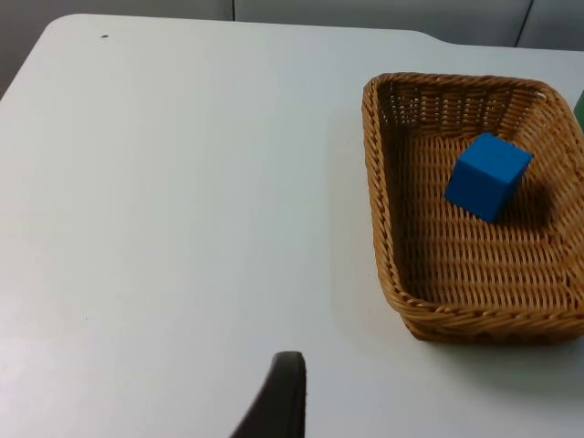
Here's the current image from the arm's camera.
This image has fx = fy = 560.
width of the blue cube: 5.5 centimetres
camera depth of the blue cube: 49.1 centimetres
